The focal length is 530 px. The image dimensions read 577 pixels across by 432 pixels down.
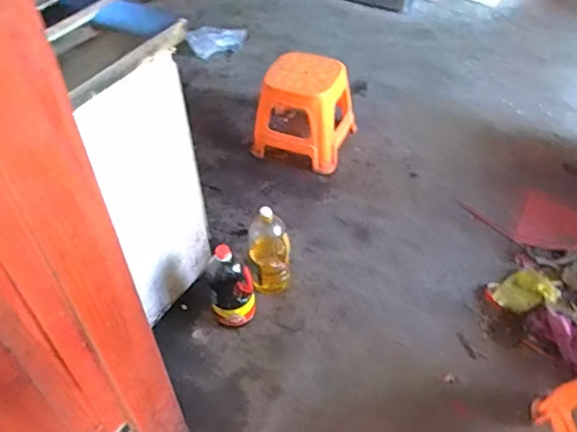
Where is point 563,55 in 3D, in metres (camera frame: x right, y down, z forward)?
(1.252, -0.729, 2.396)

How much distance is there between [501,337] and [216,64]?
157.4 centimetres

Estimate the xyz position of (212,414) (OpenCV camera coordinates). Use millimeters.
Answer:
(-183, 483, 1280)

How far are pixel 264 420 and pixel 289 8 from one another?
2.113 metres

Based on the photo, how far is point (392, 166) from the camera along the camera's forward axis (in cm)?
186.2

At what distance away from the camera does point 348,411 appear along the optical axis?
122.1cm

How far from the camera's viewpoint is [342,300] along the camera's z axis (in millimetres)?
1438

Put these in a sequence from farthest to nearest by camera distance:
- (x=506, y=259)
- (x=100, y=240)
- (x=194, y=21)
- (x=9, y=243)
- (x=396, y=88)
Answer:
1. (x=194, y=21)
2. (x=396, y=88)
3. (x=506, y=259)
4. (x=100, y=240)
5. (x=9, y=243)

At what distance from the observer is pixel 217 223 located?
1.691 m

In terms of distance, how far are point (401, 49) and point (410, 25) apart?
21.6cm

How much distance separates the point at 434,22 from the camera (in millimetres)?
2553

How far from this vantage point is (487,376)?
131.9cm

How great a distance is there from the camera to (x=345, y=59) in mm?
2401

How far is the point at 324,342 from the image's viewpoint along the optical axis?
1.332 m

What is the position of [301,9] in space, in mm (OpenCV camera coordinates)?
(67, -1047, 2666)

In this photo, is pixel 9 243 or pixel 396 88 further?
pixel 396 88

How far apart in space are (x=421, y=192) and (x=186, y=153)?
852 millimetres

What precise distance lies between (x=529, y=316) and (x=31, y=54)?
1343mm

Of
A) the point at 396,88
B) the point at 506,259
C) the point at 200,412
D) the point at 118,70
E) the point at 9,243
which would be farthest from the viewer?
the point at 396,88

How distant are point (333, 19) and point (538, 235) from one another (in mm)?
1514

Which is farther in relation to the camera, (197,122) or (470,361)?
(197,122)

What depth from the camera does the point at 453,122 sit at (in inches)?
79.97

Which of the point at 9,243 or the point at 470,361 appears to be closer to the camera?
the point at 9,243
